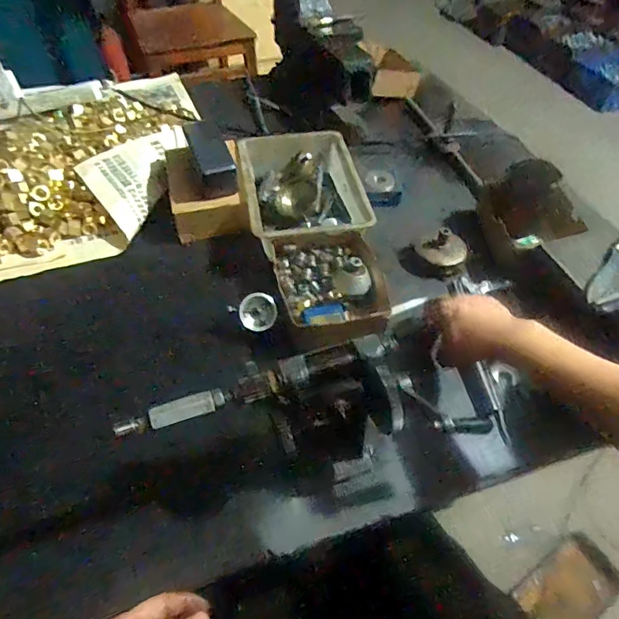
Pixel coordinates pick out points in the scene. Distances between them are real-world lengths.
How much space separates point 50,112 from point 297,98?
1.576ft

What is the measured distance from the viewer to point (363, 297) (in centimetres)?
61.5

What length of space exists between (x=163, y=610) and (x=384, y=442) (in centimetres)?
25.8

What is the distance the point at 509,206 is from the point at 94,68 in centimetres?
175.4

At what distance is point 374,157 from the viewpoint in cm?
91.9

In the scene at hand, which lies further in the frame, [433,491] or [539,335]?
[433,491]

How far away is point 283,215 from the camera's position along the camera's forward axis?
71.0 centimetres

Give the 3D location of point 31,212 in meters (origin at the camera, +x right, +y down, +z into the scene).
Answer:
(-0.419, -0.147, 0.698)

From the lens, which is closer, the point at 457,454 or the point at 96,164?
the point at 457,454

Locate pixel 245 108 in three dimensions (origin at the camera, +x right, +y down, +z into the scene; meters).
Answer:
(-0.134, -0.419, 0.964)

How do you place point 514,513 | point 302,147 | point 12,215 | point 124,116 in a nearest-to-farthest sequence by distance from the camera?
point 12,215, point 302,147, point 124,116, point 514,513

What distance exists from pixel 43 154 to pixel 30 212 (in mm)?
119

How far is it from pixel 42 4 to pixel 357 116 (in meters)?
1.385

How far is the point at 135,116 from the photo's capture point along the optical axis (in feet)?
2.895

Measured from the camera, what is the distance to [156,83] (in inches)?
40.96

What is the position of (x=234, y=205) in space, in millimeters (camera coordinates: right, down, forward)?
(-113, -155, 694)

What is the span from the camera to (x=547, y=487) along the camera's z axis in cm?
104.5

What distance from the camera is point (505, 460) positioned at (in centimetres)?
51.6

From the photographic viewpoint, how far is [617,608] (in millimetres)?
905

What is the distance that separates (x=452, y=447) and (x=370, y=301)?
205mm

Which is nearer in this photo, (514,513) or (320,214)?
(320,214)

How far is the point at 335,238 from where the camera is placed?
647mm

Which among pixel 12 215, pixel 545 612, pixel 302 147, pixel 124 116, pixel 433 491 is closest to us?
pixel 433 491
